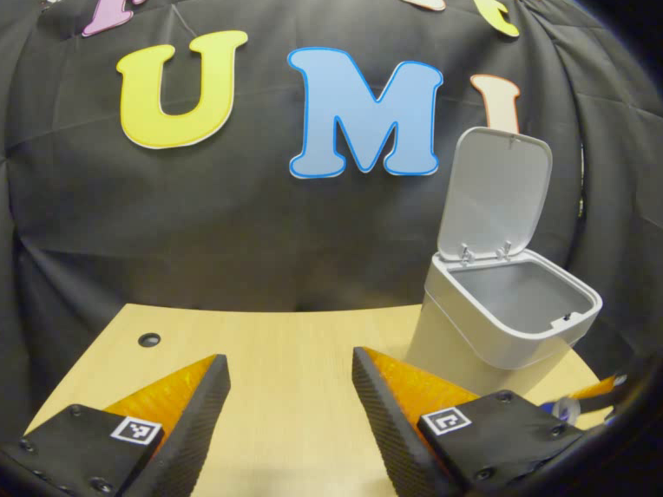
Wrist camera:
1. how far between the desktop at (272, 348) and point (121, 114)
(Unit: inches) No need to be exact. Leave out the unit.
26
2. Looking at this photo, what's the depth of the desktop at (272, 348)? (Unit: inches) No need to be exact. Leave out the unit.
21
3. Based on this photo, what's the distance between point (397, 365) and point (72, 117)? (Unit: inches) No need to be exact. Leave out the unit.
31
